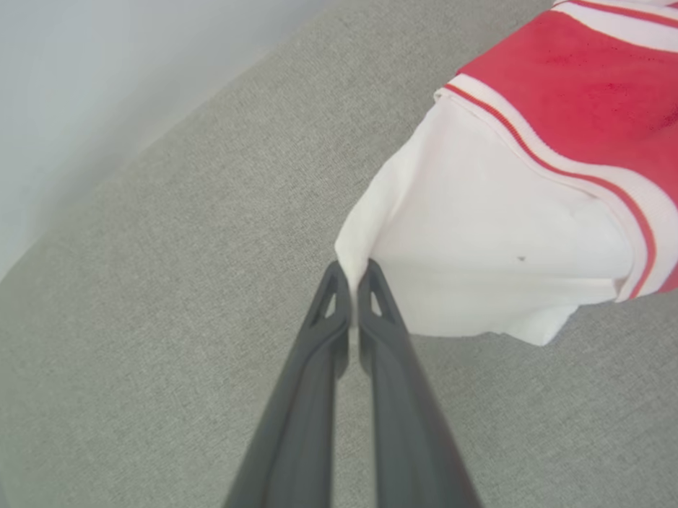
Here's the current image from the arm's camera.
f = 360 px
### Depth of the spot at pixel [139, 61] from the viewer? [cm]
Approx. 40.5 centimetres

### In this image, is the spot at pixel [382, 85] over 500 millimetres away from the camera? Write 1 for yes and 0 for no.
0

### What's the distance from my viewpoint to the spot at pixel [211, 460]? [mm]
Approx. 239 millimetres

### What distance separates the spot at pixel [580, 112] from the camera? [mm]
Approx. 147 millimetres

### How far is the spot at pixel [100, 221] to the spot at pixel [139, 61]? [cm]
Approx. 21.0 centimetres

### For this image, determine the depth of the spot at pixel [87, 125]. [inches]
Approx. 17.4 inches

